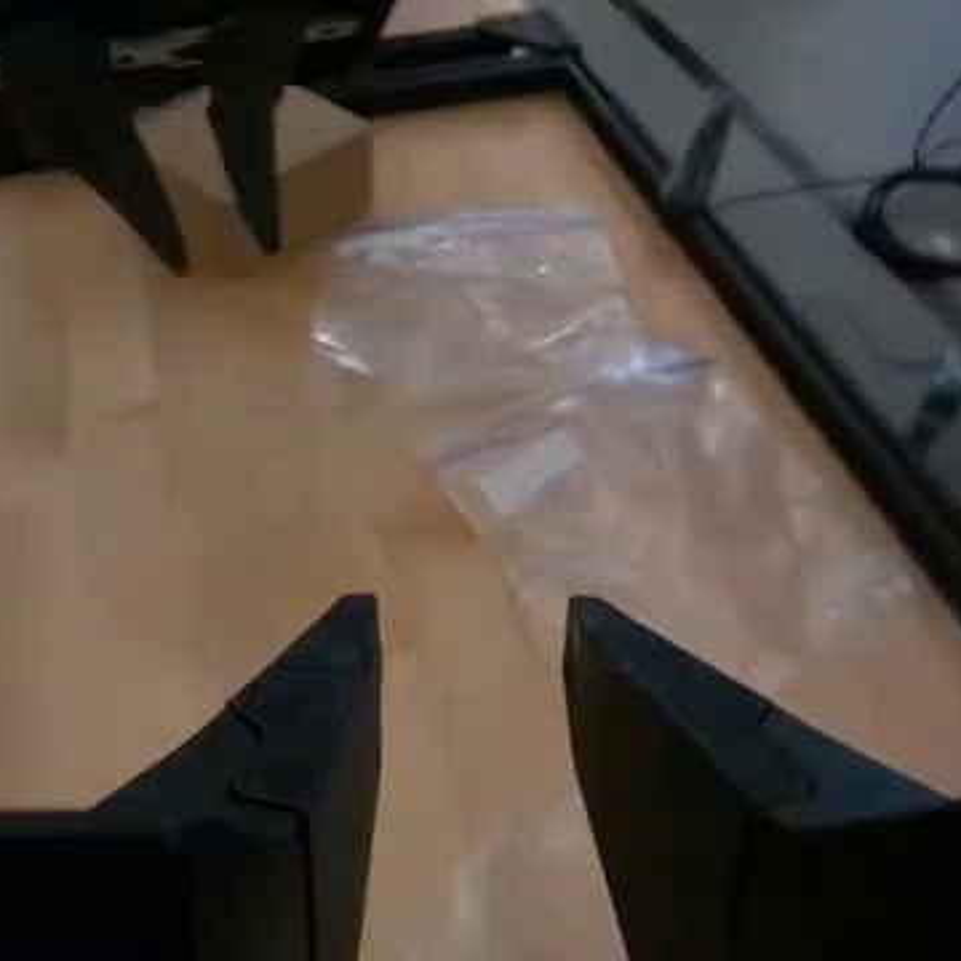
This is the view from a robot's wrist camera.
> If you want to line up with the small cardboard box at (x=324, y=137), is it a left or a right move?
left
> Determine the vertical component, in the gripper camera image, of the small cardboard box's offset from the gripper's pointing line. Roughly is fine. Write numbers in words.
seven centimetres up
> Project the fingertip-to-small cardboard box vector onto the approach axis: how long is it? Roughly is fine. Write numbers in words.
forty-two centimetres
